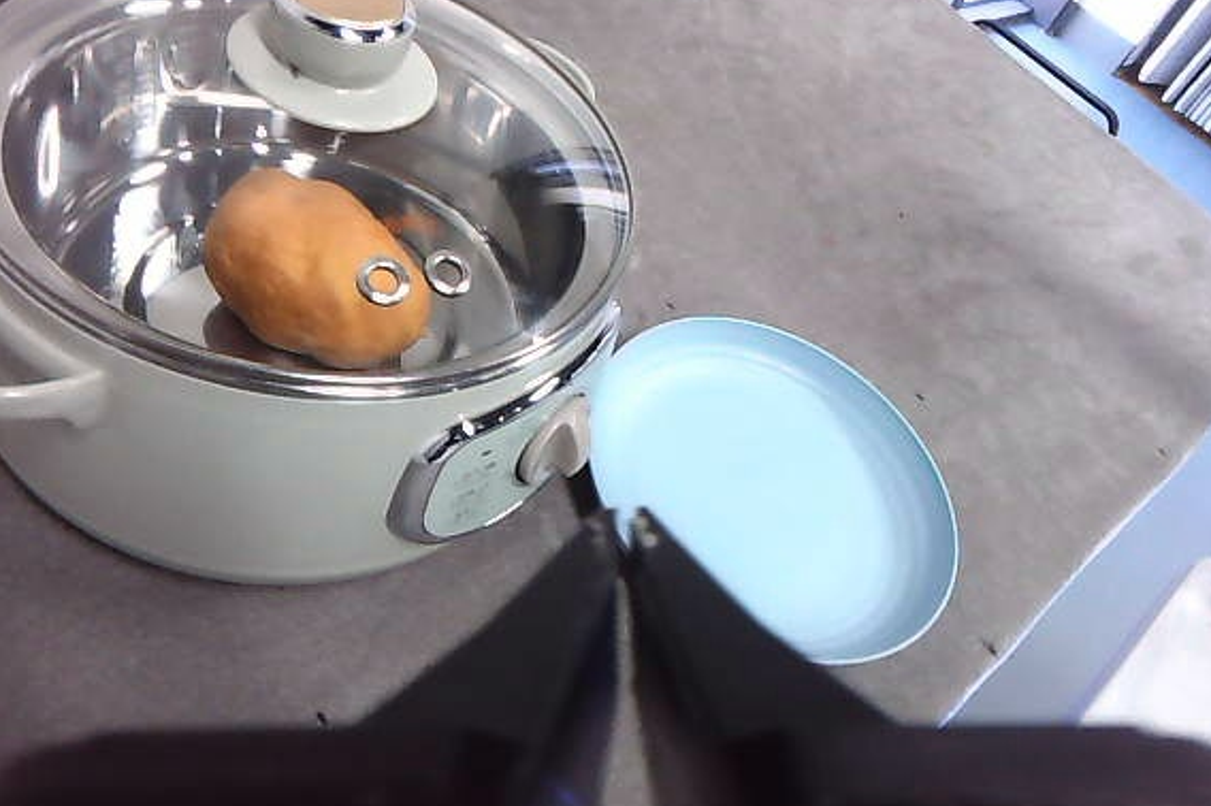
[request] To tow the lid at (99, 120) over to the orange-brown potato, which way should the robot drag it, right or left? Format: JSON
[reply] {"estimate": "right"}
[request] Suppose the orange-brown potato is centered in the frame; which way should the camera turn to center the lid instead, right or left? Format: JSON
[reply] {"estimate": "left"}
[request] Suppose two grippers wait at opposite side edges of the image. Which one, right or left, has the shorter reach to the plate at (789, 476)? Format: JSON
[reply] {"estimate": "right"}
